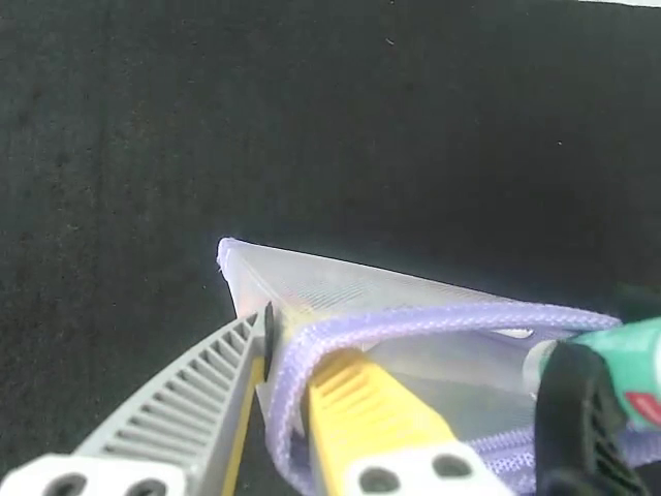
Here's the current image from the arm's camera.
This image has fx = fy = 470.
[INFO] point column 653, row 198 minus point column 38, row 333 depth: 5.0 cm
[INFO] point column 91, row 123 distance from lens: 34.0 cm
[INFO] range to point column 37, row 93: 34.3 cm
[INFO] point column 490, row 136 distance from viewpoint: 35.7 cm
[INFO] estimated depth of point column 151, row 70: 35.3 cm
[INFO] direct distance point column 490, row 136–point column 38, row 333: 34.6 cm
